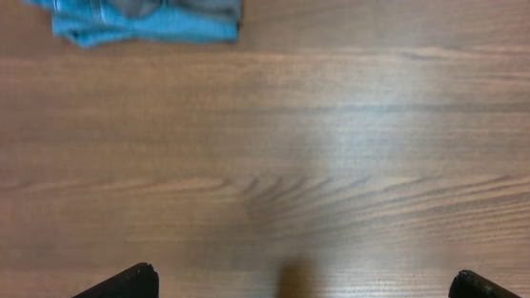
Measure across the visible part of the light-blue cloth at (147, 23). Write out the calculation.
Real span ≈ 21.4 cm
Endpoints: (52, 23), (237, 23)
Span in the image = 237 − 52 = 185 px
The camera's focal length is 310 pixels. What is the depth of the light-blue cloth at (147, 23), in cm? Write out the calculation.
Distance = focal length × real span / span in the image = 310 × 21.4 / 185 = 35.9 cm
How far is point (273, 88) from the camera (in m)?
0.394
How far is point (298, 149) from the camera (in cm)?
39.6
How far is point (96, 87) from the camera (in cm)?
40.2
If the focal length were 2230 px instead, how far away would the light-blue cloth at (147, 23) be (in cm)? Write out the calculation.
Distance = focal length × real span / span in the image = 2230 × 21.4 / 185 = 258.0 cm
